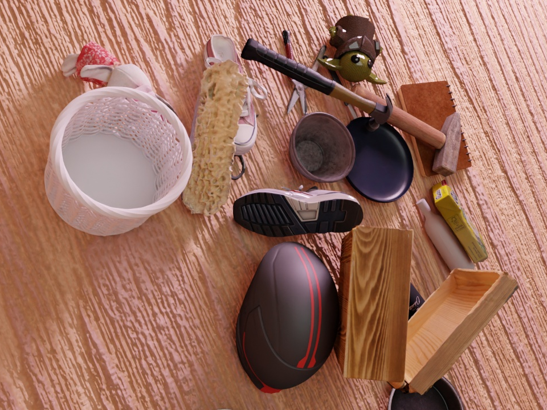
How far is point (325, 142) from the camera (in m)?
1.02
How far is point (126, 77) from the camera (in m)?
0.82
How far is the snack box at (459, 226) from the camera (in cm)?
119.2
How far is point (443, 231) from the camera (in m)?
1.16
